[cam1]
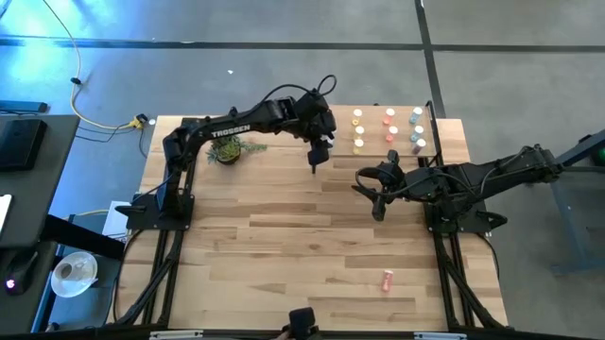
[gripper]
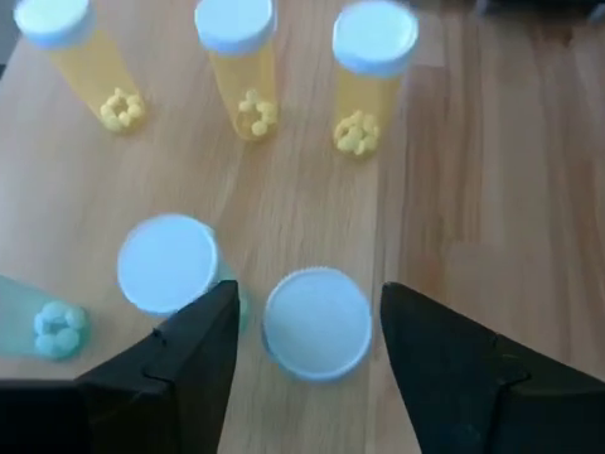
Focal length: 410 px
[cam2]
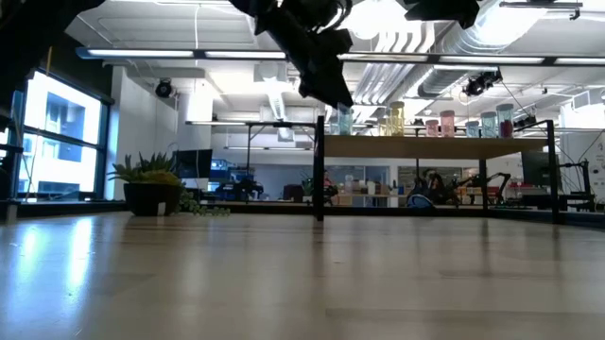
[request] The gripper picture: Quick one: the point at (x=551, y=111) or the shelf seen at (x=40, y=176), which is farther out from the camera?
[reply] The point at (x=551, y=111)
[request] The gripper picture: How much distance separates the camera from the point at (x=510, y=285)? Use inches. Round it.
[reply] 12 inches
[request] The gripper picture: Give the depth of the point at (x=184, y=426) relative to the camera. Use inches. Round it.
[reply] 2 inches
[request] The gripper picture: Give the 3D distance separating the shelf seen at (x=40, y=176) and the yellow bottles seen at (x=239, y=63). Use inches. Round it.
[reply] 4 inches
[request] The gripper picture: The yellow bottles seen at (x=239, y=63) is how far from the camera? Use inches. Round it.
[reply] 5 inches
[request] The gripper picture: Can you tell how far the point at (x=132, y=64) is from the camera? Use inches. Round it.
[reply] 8 inches
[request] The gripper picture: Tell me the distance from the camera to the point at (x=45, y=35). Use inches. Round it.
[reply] 5 inches
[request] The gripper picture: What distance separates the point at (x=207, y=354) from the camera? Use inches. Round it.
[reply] 3 inches
